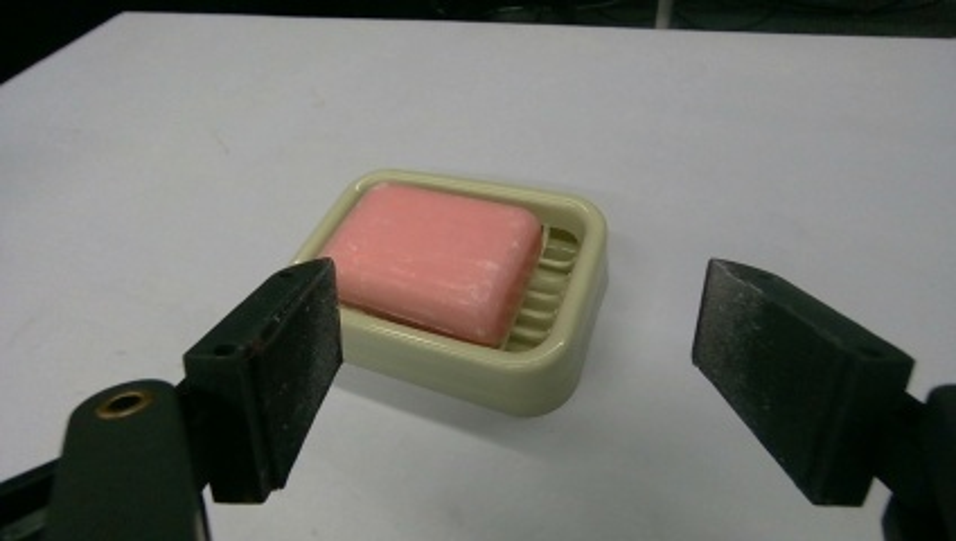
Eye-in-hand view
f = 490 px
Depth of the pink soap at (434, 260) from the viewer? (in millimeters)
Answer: 178
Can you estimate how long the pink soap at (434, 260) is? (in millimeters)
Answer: 78
